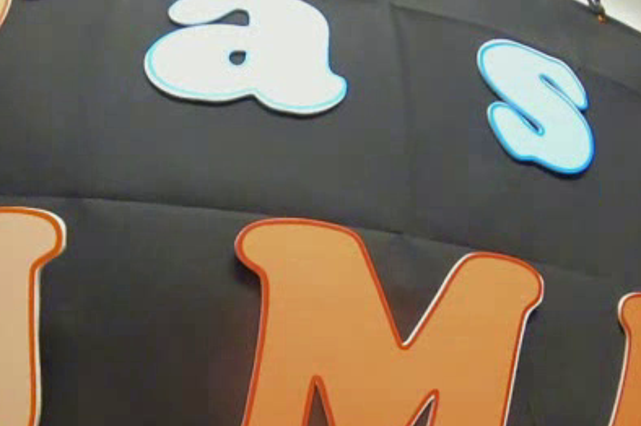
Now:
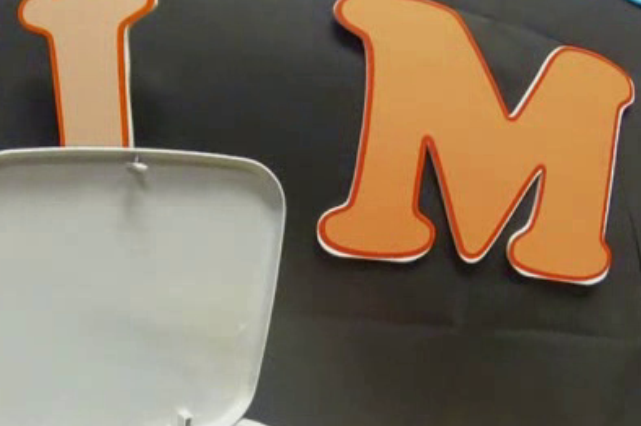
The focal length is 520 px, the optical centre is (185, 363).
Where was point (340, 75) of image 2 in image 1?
[237, 312]
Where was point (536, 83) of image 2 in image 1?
[434, 304]
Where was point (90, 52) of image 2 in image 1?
[6, 290]
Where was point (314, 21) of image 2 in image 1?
[217, 253]
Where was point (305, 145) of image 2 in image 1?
[200, 382]
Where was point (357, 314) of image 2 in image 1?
out of view
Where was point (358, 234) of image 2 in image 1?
out of view
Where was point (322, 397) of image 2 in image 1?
out of view
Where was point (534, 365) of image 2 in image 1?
out of view
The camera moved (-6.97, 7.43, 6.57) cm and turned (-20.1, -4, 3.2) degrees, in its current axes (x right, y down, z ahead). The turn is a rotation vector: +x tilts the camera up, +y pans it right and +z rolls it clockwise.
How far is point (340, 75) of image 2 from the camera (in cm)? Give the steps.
Match in image 1: (237, 312)
Lens distortion: too large to triangulate
Depth by eye: about 42.1 cm
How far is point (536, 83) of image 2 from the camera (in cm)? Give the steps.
Match in image 1: (434, 304)
Lens distortion: too large to triangulate
Depth by eye: about 39.0 cm
